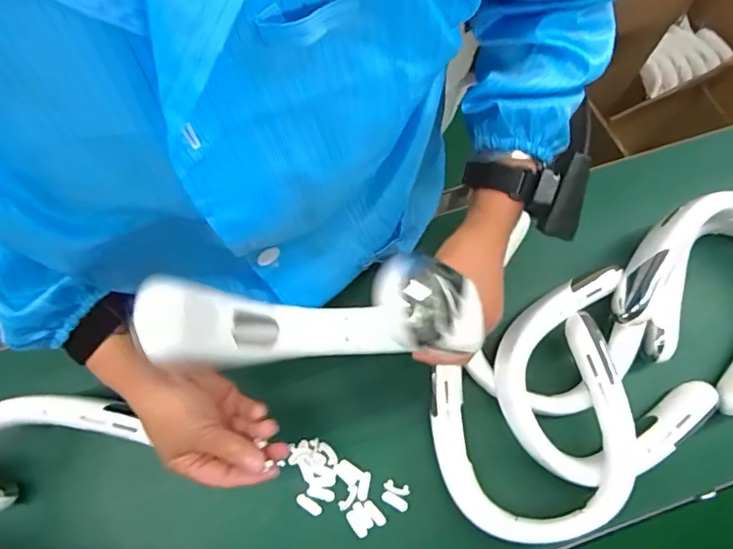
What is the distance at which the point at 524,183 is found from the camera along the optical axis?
415 millimetres

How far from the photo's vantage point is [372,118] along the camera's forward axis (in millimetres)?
280

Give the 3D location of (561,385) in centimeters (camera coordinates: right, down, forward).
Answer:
(21.9, 12.5, 56.3)

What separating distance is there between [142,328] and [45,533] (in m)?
0.387

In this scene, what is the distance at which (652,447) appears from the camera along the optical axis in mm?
482

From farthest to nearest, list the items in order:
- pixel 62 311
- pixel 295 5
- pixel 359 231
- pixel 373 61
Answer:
1. pixel 359 231
2. pixel 62 311
3. pixel 373 61
4. pixel 295 5

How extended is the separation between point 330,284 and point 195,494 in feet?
1.133

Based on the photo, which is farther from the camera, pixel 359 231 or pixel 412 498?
pixel 412 498

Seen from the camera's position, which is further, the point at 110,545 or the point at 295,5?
the point at 110,545

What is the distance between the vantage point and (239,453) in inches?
16.24

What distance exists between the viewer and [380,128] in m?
0.289

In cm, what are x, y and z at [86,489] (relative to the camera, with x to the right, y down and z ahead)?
(-31.1, 24.2, 59.5)

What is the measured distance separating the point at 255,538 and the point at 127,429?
20.3 centimetres

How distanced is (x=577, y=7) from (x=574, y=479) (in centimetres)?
39.9

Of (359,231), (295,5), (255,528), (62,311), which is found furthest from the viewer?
(255,528)

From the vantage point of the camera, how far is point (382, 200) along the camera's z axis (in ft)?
1.428

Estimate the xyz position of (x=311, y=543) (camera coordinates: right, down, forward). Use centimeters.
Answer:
(-6.4, 32.0, 61.0)

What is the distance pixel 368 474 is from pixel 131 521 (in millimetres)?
279

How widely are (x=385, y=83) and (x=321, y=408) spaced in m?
0.410

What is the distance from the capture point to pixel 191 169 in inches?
9.64

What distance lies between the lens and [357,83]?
10.10 inches

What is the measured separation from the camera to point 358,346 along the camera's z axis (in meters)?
0.461

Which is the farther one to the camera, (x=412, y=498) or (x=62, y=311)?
(x=412, y=498)
